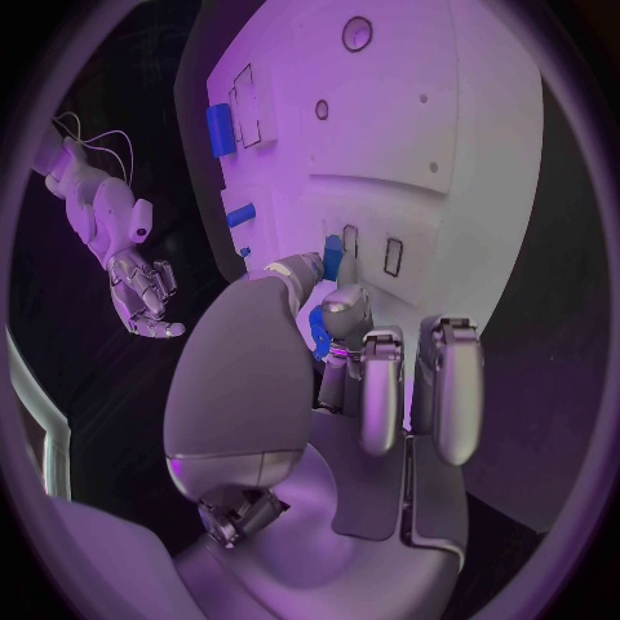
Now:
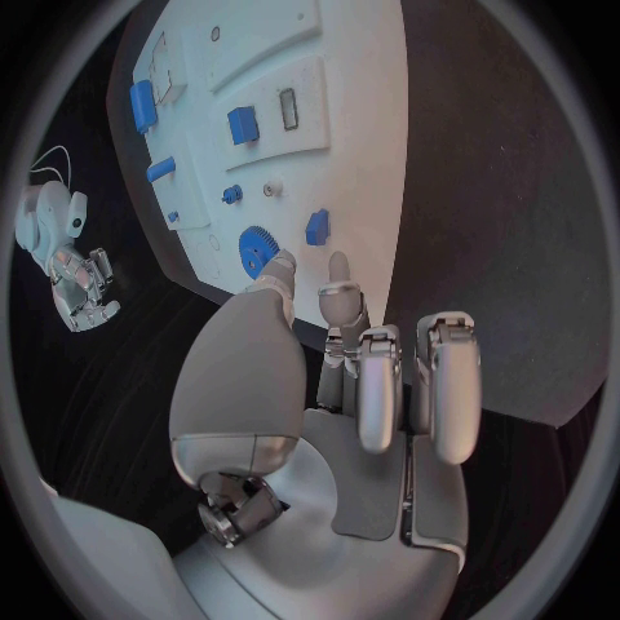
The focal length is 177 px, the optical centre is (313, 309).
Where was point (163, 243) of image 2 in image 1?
[223, 249]
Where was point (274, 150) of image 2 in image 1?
[368, 277]
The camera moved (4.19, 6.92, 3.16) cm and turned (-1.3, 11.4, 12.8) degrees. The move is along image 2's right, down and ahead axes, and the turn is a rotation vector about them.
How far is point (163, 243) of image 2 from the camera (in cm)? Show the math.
Same point in image 1: (223, 249)
Lens distortion: too large to triangulate
Depth ≈ 37.5 cm
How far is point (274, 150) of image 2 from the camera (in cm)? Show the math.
Same point in image 1: (368, 277)
Lens distortion: too large to triangulate
Depth ≈ 11.6 cm
